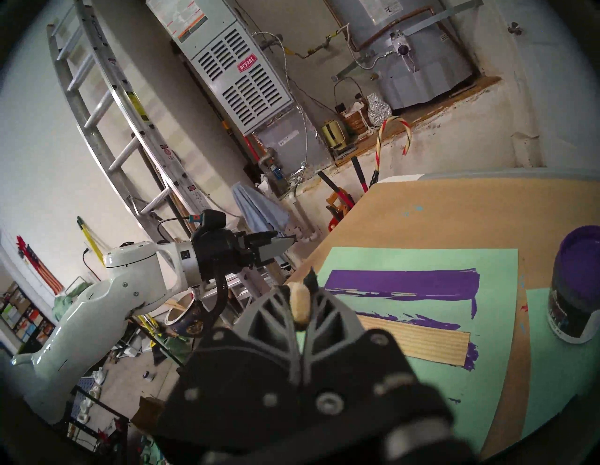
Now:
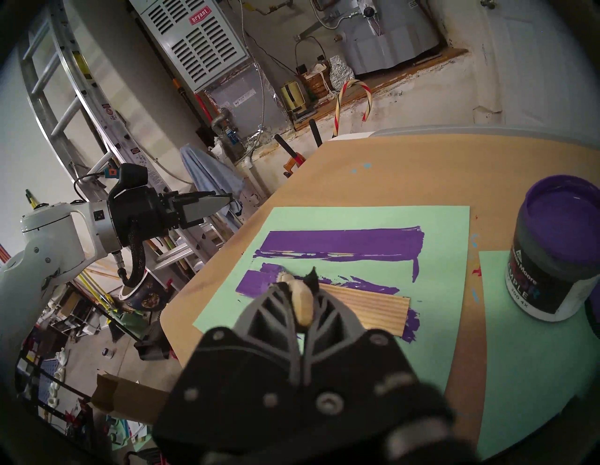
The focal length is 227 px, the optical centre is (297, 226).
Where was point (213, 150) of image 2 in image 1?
[260, 186]
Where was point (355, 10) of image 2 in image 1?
[390, 49]
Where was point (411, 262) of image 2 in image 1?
[469, 301]
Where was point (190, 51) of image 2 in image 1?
[240, 97]
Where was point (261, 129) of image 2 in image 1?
[304, 165]
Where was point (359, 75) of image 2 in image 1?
[396, 110]
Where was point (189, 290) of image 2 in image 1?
hidden
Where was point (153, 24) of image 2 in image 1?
[203, 71]
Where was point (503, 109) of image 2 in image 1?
[540, 135]
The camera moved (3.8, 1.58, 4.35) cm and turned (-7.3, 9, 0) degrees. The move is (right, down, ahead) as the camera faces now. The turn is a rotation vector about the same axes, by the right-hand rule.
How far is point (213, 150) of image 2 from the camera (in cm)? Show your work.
Match in image 1: (260, 186)
Lens distortion: small
Corrected for the turn = (260, 186) rotated by (7.3, -9, 0) degrees = (220, 153)
Shift in x = 220 − 213 = 7 px, too small to triangulate
Depth ≈ 138.1 cm
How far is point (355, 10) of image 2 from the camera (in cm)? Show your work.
Match in image 1: (390, 49)
Lens distortion: too large to triangulate
Depth ≈ 102.1 cm
